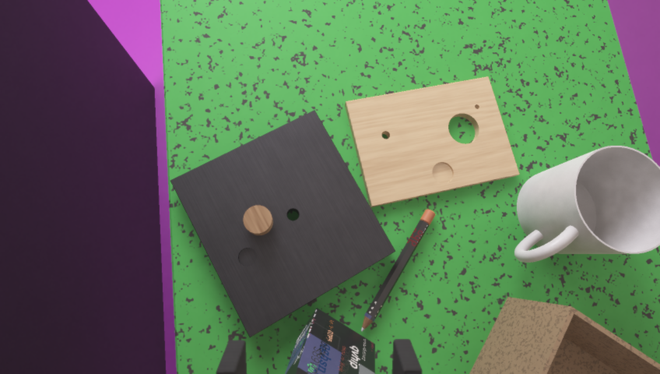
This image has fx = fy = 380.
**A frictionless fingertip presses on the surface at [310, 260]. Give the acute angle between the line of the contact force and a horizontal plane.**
approximately 90 degrees

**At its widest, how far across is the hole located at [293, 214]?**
approximately 0.011 m

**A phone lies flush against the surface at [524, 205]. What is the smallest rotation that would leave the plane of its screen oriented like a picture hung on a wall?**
approximately 2 degrees

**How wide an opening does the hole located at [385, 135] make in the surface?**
approximately 0.009 m

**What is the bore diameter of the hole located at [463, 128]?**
approximately 0.033 m

